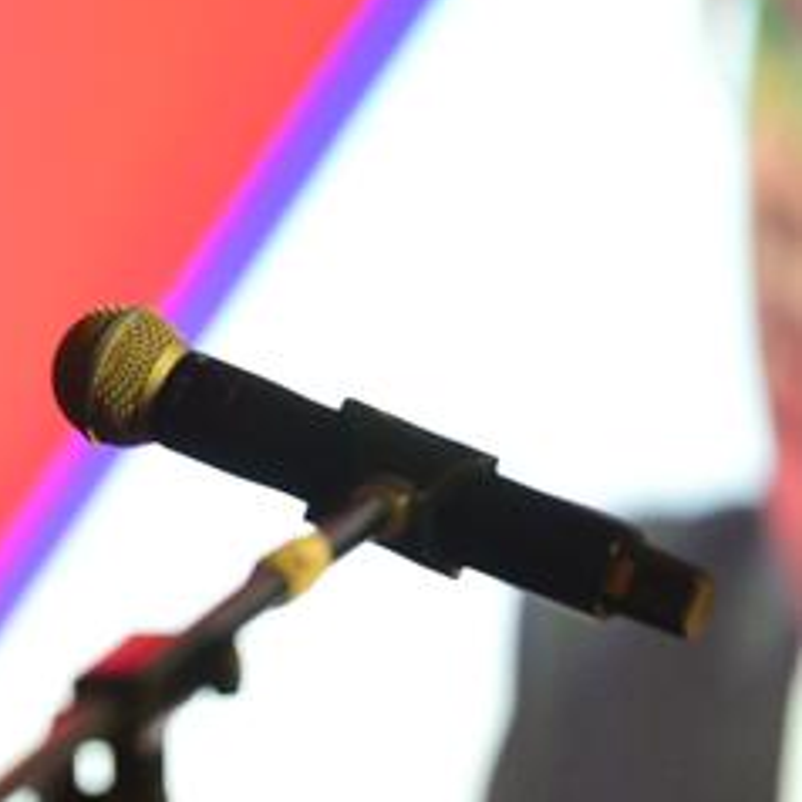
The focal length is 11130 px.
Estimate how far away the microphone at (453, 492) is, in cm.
337.6
